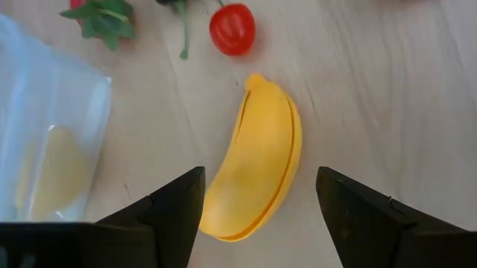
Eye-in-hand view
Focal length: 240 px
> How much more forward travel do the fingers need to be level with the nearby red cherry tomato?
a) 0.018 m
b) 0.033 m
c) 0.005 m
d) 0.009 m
b
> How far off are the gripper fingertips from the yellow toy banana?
0.004 m.
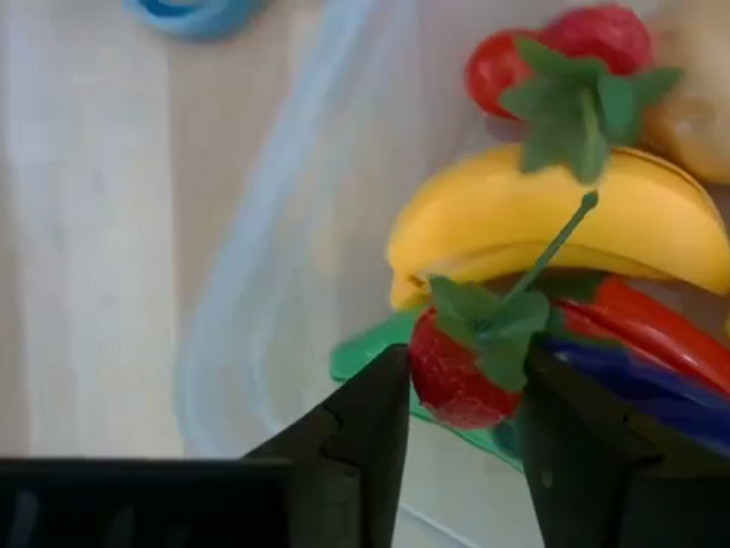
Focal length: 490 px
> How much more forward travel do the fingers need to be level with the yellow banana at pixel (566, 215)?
0.019 m.
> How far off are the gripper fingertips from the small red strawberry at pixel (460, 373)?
0.018 m.
